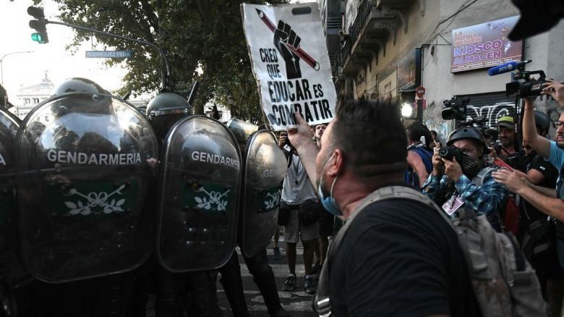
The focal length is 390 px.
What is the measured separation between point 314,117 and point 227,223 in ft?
3.38

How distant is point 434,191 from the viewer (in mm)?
3166

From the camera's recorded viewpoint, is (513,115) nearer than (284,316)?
No

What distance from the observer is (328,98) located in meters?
3.01

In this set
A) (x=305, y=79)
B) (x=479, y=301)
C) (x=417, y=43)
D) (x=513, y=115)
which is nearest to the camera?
(x=479, y=301)

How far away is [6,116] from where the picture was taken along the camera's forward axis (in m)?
2.08

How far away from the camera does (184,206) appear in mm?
2318

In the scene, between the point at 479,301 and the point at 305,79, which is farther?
the point at 305,79

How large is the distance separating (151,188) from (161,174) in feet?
0.39

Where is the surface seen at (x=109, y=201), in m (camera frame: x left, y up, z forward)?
(0.93, -0.23, 2.08)

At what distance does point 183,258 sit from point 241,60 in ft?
46.6

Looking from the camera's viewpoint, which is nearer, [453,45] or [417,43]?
[453,45]

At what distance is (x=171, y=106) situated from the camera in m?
3.31

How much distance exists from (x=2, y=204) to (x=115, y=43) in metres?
15.7

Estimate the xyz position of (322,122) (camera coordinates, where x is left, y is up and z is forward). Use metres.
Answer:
(-0.31, 0.27, 2.91)

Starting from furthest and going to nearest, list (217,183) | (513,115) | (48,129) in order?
1. (513,115)
2. (217,183)
3. (48,129)

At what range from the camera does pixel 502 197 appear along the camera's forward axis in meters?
2.75

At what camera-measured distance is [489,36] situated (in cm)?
905

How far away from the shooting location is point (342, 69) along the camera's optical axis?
87.7ft

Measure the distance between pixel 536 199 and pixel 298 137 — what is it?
1.58 m

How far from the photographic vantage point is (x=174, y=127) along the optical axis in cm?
235

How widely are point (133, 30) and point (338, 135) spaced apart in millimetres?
16032

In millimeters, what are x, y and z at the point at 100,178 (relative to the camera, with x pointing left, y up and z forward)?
(960, -105, 2053)
